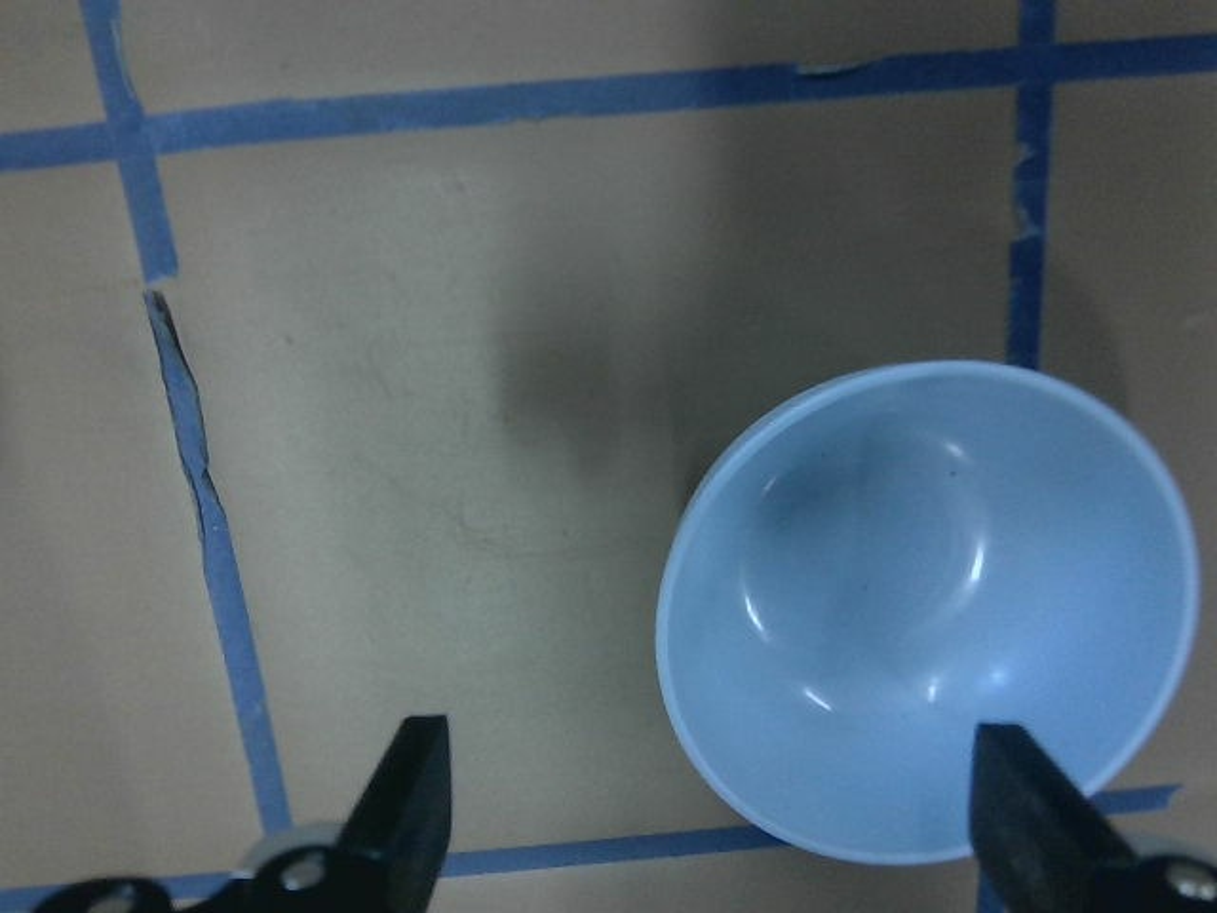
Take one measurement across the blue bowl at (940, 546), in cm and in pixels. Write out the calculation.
Real span ≈ 13.5 cm
Opposite edges: (676, 728), (1169, 481)
Apparent span = √((1169 - 676)² + (728 - 481)²) = 551 px
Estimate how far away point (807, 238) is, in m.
0.244
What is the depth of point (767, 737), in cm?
25.0
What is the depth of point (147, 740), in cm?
28.3
